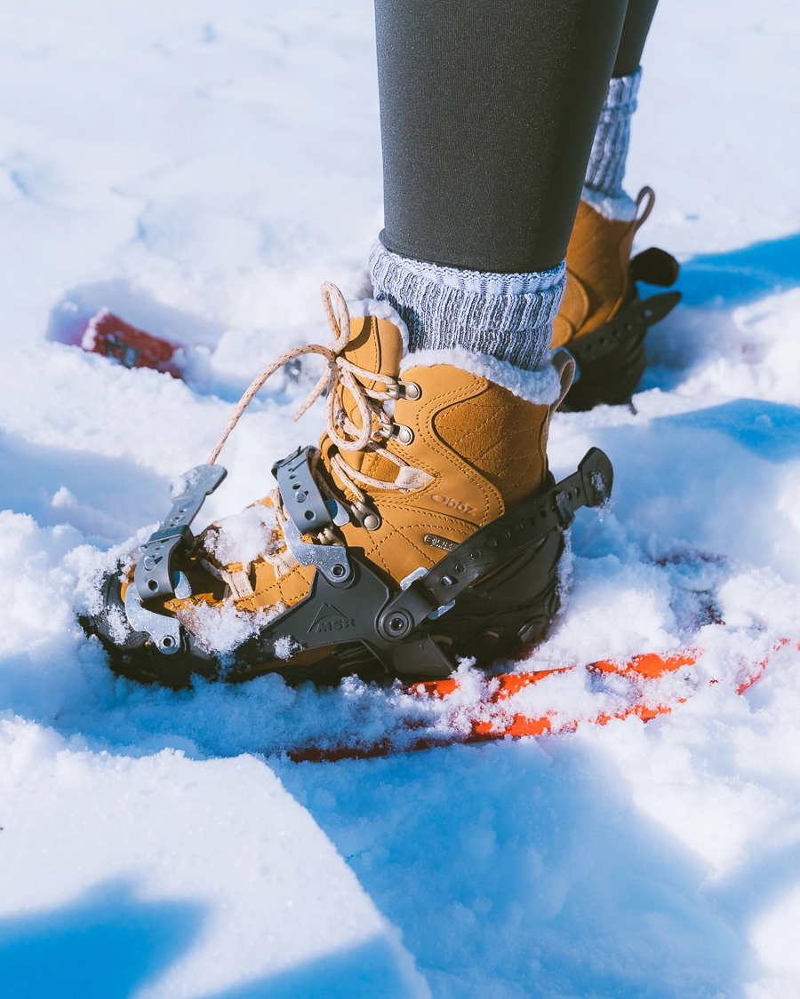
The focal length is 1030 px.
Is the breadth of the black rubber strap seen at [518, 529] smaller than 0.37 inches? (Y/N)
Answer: N
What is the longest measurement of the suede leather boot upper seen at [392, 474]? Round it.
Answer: Around 11 inches long.
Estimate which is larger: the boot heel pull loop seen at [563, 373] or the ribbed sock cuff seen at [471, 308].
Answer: The ribbed sock cuff comes out bigger.
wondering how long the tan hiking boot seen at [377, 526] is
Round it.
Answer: My estimate is 12 inches.
